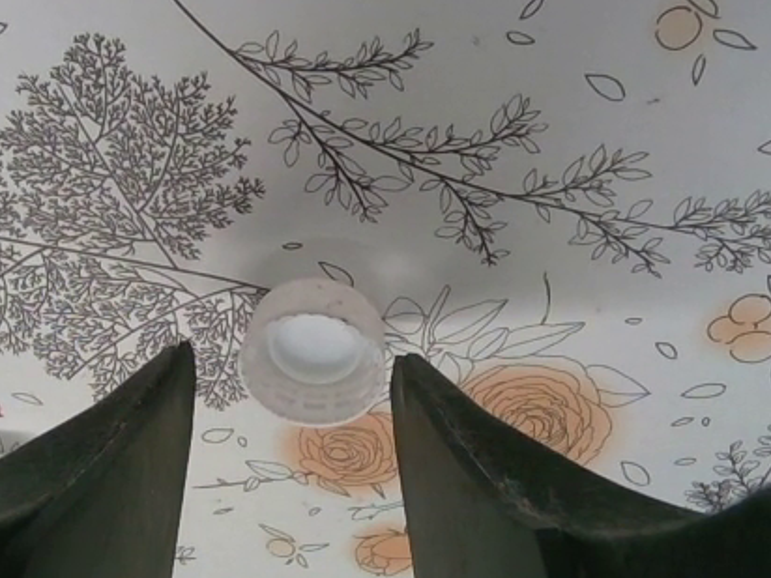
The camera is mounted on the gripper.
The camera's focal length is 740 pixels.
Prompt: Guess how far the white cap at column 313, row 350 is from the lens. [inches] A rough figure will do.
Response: around 6 inches

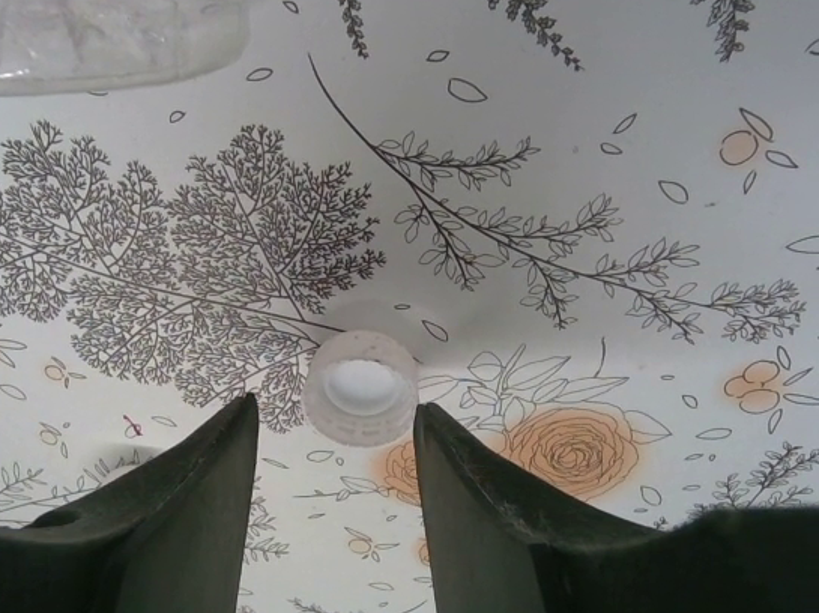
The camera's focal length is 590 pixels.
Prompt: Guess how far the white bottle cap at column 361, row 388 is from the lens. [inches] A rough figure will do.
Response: around 6 inches

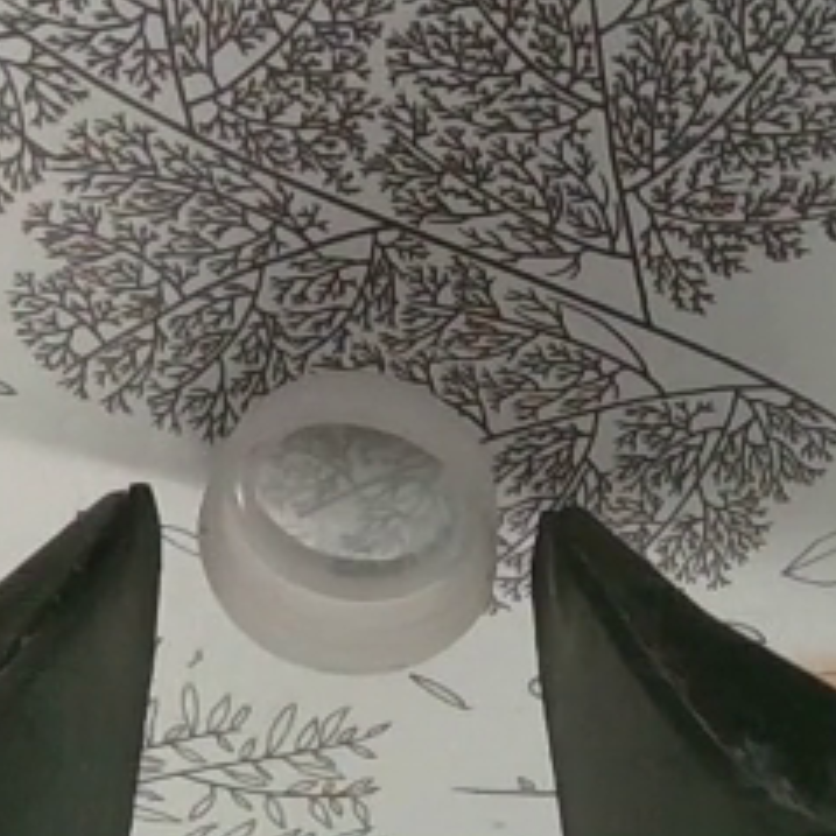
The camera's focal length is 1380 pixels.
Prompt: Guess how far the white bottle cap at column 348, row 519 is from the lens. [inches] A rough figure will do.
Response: around 6 inches

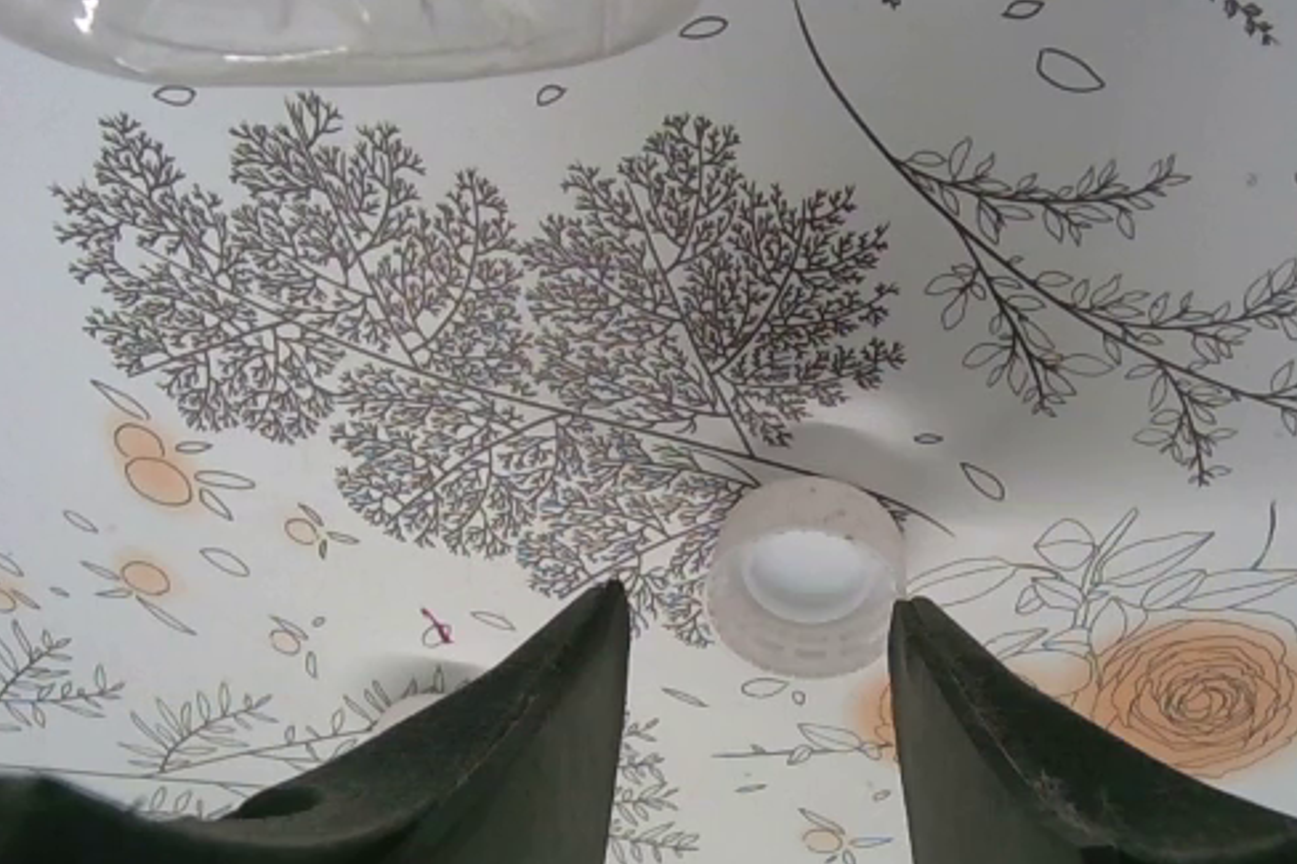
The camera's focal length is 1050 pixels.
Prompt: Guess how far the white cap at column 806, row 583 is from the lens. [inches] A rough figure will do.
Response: around 6 inches

